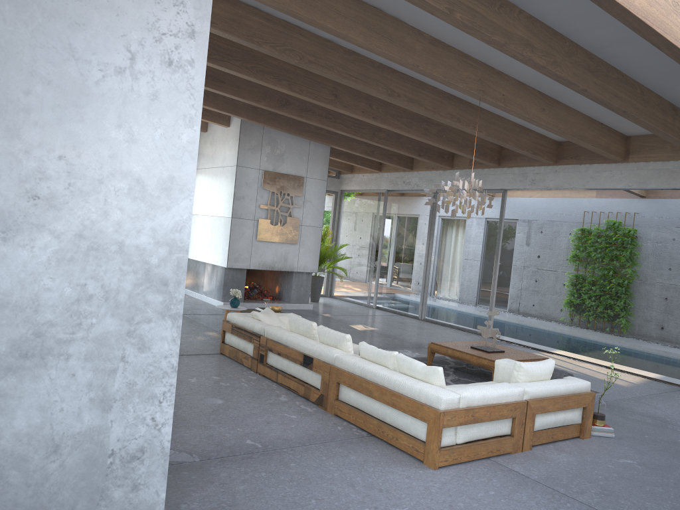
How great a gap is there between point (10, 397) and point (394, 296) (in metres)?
11.6

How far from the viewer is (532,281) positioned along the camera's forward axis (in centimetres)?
1508

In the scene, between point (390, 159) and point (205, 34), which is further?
point (390, 159)

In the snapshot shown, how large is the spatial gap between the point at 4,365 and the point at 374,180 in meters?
12.3

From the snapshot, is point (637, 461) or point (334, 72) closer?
point (637, 461)

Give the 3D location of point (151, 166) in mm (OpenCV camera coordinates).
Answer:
(-632, -298, 1976)

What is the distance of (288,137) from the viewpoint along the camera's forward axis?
11.5 meters

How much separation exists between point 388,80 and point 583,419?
4.66 m

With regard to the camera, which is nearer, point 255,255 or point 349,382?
point 349,382

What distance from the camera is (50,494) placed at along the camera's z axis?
1.88 meters

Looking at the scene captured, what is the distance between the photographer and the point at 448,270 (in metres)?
11.8

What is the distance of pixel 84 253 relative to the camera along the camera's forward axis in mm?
1877

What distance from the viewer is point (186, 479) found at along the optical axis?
11.9 ft

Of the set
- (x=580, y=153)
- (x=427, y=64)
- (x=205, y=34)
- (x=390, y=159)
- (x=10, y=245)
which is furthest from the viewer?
(x=390, y=159)

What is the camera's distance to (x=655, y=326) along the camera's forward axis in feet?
41.0

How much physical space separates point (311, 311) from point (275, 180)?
8.97ft

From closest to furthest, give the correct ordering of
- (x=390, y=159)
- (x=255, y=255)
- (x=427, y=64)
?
(x=427, y=64) → (x=255, y=255) → (x=390, y=159)

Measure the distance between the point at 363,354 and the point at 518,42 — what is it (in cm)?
322

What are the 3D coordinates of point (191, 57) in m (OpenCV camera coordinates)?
(-0.51, -0.68, 2.02)

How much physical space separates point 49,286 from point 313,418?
140 inches

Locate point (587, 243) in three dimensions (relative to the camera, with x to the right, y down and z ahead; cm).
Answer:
(576, -27, 1372)

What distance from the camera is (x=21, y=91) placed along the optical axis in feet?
5.70

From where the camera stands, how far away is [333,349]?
17.9 feet
